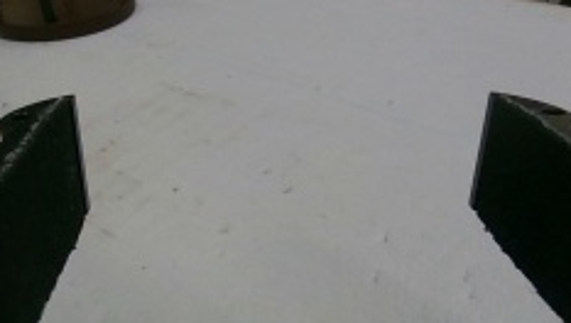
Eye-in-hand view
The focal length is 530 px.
Find the distance between pixel (498, 179) and the camera.
(A) 0.106 metres
(B) 0.179 metres

A

The rack @ (60, 3) vs pixel (123, 184): is the first one farther from the camera?
(A) No
(B) Yes

B

Depth estimate for pixel (33, 260), please.
(A) 0.116 metres
(B) 0.082 metres

B

Pixel (241, 67) — depth?
(A) 0.300 metres
(B) 0.193 metres
(C) 0.466 metres

A

Is the camera more than 0.078 metres away from pixel (476, 302)?
(A) Yes
(B) No

A

How far does pixel (533, 243) lie from the point of view of this shot?
(A) 0.180 metres
(B) 0.095 metres
(C) 0.050 metres

B

Range to pixel (99, 103)?
(A) 0.263 metres
(B) 0.467 metres

A

